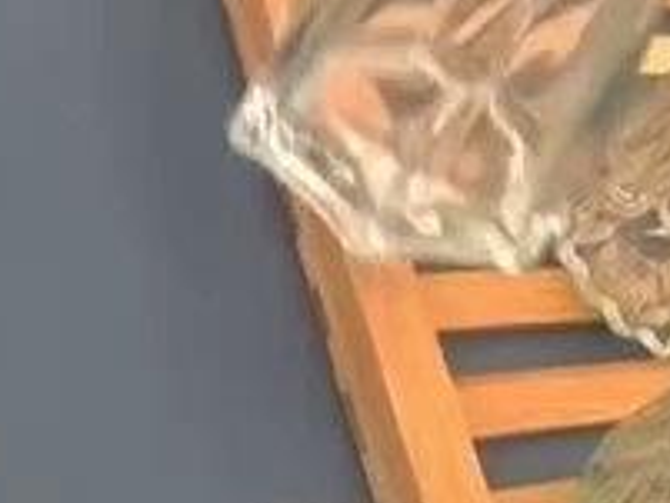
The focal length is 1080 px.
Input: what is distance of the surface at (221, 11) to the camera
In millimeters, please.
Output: approximately 285 mm
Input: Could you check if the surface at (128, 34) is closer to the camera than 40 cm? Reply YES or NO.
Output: YES
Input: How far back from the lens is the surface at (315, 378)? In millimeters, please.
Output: approximately 238 mm
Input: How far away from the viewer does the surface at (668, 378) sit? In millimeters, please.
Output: approximately 281 mm
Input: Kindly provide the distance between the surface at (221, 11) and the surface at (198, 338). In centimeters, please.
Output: approximately 9.6 cm
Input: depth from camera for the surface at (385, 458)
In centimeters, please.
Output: approximately 22.4 cm
